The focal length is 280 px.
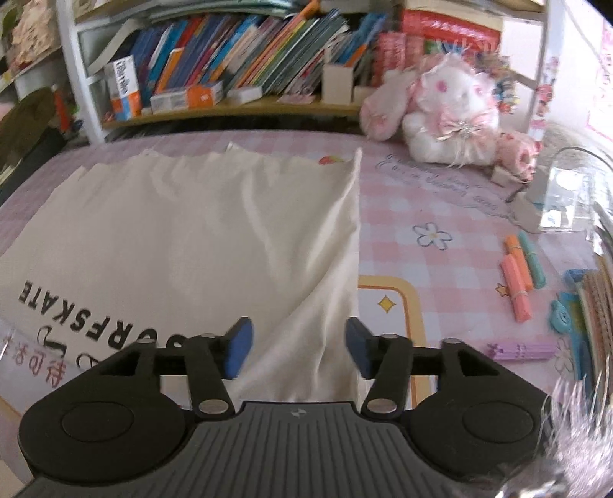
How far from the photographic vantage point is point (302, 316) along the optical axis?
19.2 cm

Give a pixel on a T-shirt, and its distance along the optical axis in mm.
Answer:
(199,230), 281 mm

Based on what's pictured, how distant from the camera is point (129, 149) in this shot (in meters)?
0.477

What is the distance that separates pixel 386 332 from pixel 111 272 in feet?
0.871

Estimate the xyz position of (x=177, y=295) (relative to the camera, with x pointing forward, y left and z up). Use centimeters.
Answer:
(22.5, 10.0, -3.5)

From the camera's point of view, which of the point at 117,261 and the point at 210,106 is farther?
the point at 210,106

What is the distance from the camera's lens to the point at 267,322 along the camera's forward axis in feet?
0.658

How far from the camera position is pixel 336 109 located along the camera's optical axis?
0.458 metres

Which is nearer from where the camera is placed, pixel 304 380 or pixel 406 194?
pixel 304 380

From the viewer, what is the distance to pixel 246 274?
0.761 feet

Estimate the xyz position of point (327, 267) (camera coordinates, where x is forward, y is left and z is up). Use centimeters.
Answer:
(23.6, -2.5, -1.2)

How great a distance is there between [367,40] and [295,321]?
49.9 cm

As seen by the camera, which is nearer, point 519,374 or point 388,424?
point 388,424

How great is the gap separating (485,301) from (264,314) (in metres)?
0.197

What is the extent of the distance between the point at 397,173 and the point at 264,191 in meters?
0.186

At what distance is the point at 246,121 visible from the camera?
1.750 feet

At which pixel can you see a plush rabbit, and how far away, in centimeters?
(452, 111), 33.1 centimeters

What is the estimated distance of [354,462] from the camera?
4.2 centimetres

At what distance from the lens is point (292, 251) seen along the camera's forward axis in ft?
0.819
